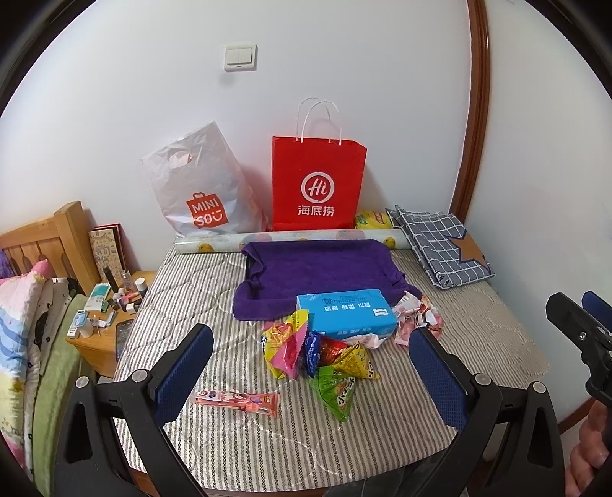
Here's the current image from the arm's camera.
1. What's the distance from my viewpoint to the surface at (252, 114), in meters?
0.554 meters
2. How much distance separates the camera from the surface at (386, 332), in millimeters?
371 millimeters
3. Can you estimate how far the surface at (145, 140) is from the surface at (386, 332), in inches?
32.1 inches
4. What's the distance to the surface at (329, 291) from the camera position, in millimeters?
489 millimeters
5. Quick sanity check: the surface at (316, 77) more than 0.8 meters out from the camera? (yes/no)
no
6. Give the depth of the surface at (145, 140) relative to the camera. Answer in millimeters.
518 millimeters
